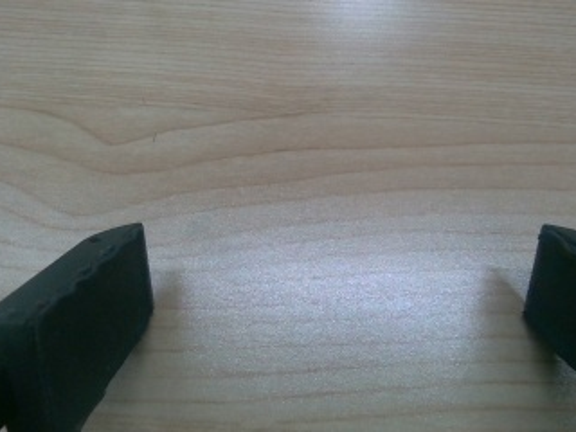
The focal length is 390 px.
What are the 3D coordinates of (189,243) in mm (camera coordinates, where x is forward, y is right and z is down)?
(104, -26, 7)

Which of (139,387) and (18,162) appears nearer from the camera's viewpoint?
(139,387)

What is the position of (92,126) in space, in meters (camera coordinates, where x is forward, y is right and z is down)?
(0.123, -0.061, -0.028)

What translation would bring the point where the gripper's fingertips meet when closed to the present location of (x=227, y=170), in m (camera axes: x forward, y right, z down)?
(0.003, -0.031, -0.022)

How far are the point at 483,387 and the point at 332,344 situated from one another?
0.116 feet

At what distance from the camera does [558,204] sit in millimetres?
107

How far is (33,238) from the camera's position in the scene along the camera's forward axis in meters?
0.107

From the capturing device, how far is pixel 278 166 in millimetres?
115

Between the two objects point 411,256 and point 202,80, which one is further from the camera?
point 202,80

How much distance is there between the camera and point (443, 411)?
85 mm

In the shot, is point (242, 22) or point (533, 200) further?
point (242, 22)

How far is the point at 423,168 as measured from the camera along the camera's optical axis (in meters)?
0.113

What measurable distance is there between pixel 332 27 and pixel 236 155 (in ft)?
0.210

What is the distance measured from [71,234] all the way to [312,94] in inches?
3.24

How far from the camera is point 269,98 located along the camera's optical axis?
0.415 ft

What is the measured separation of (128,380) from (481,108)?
12.5cm

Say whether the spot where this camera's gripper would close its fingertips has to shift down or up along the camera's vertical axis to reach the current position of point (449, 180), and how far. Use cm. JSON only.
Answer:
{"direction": "up", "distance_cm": 1.9}

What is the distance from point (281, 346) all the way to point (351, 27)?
113 millimetres

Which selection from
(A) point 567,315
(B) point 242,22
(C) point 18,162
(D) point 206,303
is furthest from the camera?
(B) point 242,22

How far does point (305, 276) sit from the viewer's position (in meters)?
0.099

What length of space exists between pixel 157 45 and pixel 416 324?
124mm

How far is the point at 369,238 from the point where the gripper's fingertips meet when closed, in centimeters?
1.2

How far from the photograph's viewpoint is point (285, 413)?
0.281 ft

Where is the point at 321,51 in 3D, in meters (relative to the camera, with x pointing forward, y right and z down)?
(0.136, 0.012, -0.057)

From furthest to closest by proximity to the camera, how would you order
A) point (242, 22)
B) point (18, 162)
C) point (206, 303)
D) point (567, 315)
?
point (242, 22)
point (18, 162)
point (206, 303)
point (567, 315)

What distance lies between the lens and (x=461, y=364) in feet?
0.292

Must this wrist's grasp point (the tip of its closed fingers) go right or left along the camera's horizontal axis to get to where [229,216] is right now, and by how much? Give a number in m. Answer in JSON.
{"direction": "left", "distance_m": 0.029}
